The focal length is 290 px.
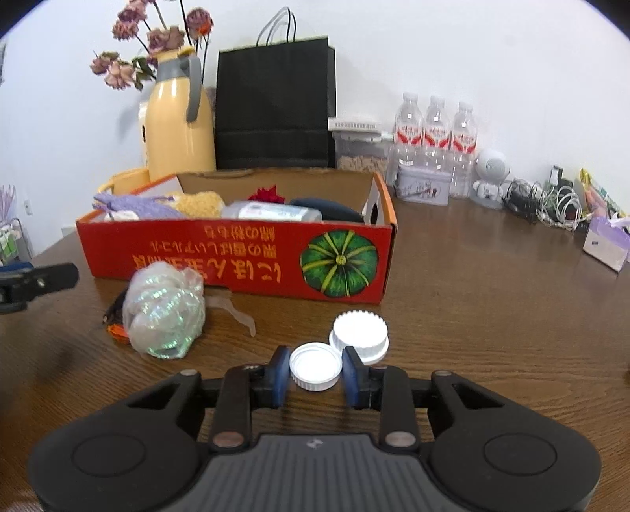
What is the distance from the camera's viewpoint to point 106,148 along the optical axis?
72.5 cm

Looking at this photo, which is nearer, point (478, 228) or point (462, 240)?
point (462, 240)

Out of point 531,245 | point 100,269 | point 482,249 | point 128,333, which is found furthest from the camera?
point 531,245

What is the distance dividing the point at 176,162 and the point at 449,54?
0.628 metres

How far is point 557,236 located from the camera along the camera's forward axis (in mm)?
438

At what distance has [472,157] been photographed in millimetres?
531

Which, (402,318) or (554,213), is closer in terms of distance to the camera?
(402,318)

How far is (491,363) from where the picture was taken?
0.593ft

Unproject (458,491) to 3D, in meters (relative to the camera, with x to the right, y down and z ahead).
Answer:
(0.025, 0.037, 0.037)

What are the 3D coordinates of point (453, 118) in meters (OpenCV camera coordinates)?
(0.309, -0.374, 0.531)

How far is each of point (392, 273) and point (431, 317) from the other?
73 millimetres

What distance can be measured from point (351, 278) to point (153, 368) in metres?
0.162

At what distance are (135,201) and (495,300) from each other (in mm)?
401

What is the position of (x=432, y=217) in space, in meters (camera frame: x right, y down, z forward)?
(0.193, -0.110, 0.453)

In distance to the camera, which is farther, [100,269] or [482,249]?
[482,249]

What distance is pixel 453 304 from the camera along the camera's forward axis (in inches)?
9.60

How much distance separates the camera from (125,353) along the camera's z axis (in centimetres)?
18.3

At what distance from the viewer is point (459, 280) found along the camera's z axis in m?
0.280

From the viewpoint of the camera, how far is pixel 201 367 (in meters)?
0.179

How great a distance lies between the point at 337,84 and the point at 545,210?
1.847 feet

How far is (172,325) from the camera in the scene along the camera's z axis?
0.557 ft

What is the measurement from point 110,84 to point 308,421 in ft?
2.370

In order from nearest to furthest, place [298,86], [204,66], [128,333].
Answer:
[128,333] < [298,86] < [204,66]
